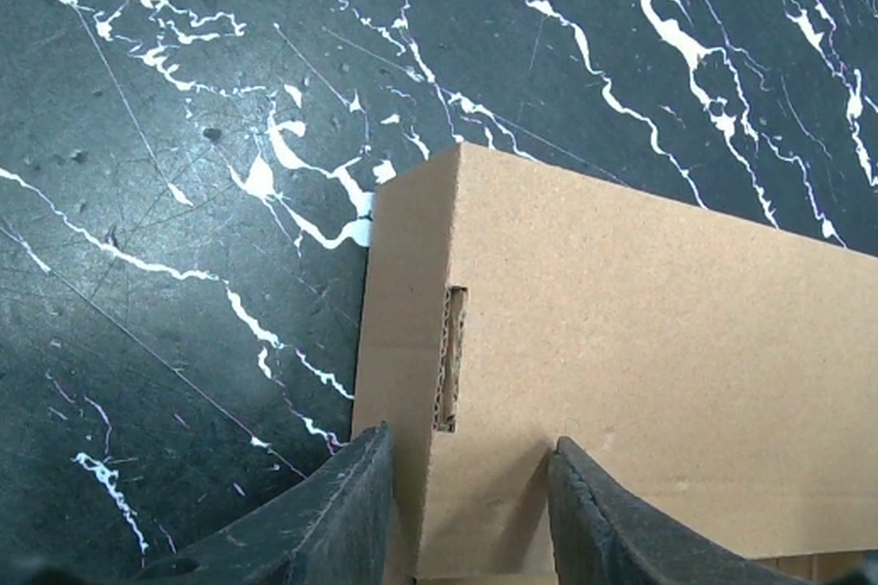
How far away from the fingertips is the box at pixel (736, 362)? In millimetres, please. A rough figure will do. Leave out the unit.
77
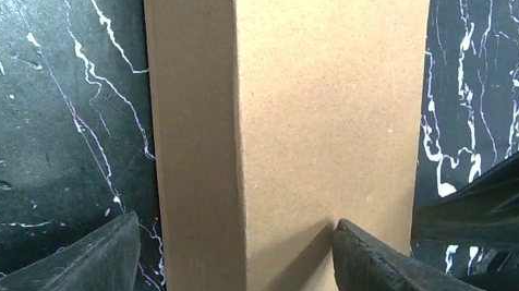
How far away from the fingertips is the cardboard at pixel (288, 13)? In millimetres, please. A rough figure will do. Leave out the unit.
72
